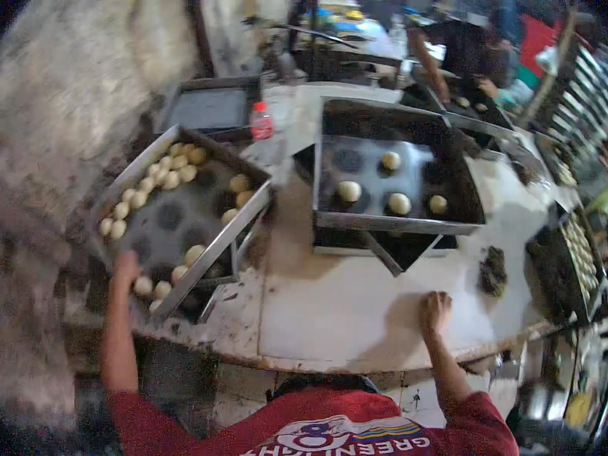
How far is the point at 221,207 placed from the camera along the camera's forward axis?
52.6cm

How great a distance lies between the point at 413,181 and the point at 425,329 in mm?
375

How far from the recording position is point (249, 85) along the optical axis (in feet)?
2.780

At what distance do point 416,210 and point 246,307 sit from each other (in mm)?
480

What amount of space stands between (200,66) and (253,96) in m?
0.545

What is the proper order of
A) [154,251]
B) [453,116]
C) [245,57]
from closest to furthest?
[154,251] → [453,116] → [245,57]

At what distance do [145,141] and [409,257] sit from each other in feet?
3.343

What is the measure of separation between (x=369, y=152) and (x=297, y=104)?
1.514ft

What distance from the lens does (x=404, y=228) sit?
495mm

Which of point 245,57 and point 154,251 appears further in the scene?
point 245,57

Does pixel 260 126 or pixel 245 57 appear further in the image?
pixel 245 57

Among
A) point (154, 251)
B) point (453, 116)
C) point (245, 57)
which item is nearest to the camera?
point (154, 251)

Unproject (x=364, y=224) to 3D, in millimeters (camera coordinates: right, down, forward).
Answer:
(136, -7, 513)

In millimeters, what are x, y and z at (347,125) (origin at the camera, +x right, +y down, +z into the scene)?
(121, -287, 601)

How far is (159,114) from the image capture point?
0.771m

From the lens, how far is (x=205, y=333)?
513 millimetres

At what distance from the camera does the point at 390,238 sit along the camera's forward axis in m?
0.504

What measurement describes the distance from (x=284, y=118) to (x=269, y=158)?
20.1 cm

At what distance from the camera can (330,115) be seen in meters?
0.596

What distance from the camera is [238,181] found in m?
0.554

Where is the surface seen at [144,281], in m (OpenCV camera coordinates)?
(-0.364, 0.122, 0.432)

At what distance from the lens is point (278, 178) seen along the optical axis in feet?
2.308
